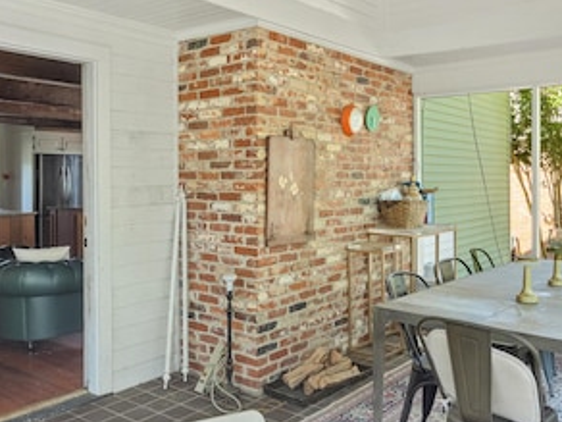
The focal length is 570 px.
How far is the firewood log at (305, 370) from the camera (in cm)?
389.5
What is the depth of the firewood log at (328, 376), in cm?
378.5
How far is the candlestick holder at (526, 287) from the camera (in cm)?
290.2
